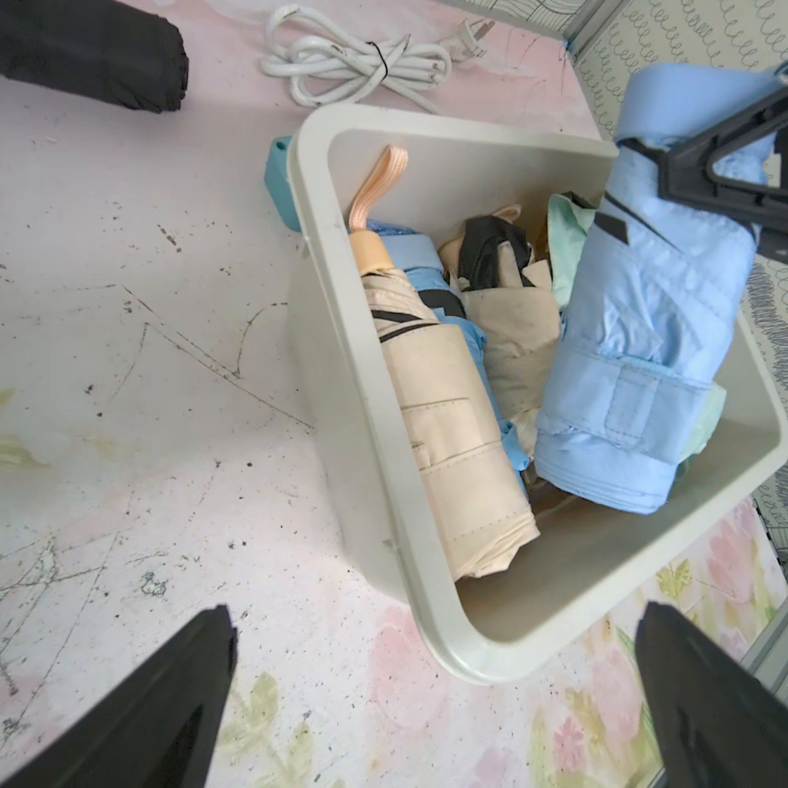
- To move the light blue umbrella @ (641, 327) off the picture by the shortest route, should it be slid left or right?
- right
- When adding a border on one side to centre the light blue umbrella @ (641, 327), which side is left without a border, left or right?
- left
